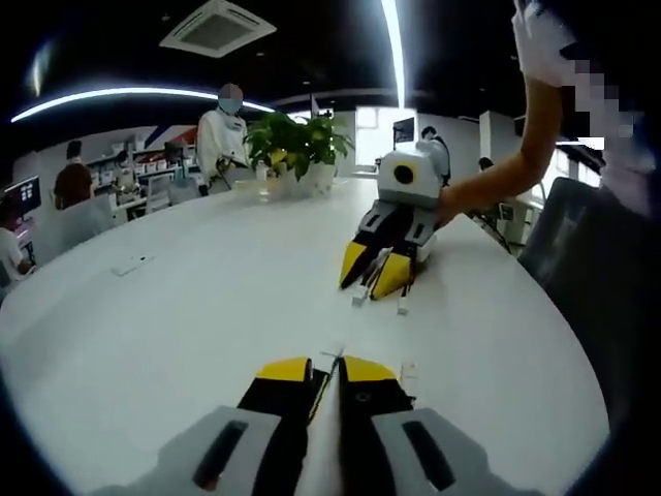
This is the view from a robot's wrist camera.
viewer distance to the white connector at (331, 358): 12.8 centimeters
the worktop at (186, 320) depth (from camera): 15.1 centimeters
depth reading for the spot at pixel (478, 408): 7.8 centimeters
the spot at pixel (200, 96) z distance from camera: 278.4 centimeters
